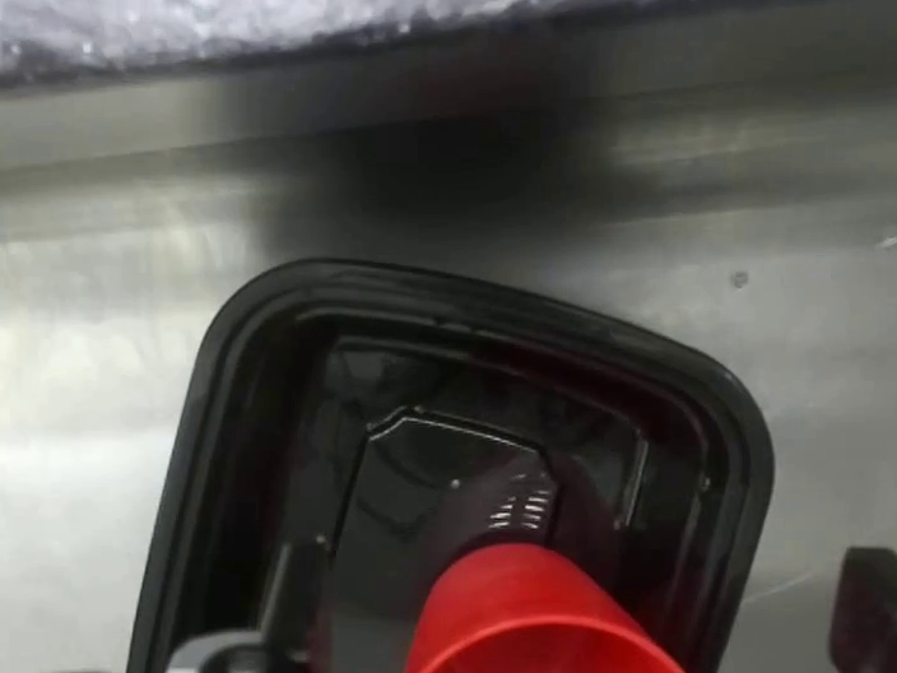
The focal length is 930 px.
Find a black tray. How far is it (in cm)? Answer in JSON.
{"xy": [432, 416], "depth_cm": 28.5}
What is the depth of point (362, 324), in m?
0.26
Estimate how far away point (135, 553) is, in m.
0.31
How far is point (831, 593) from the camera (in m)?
0.29
